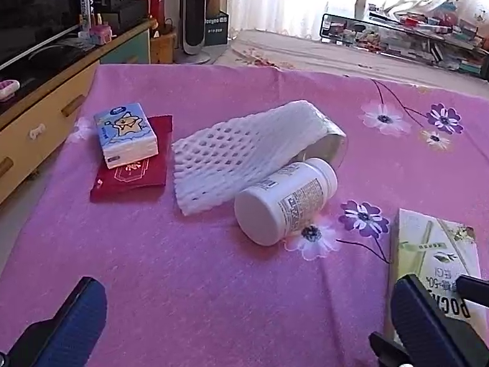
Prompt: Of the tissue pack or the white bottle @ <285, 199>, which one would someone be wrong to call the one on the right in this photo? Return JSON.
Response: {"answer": "the tissue pack"}

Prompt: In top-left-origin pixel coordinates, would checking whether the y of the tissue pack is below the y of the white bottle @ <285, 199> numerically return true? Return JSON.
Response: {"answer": "yes"}

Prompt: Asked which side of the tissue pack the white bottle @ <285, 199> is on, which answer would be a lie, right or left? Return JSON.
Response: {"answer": "left"}

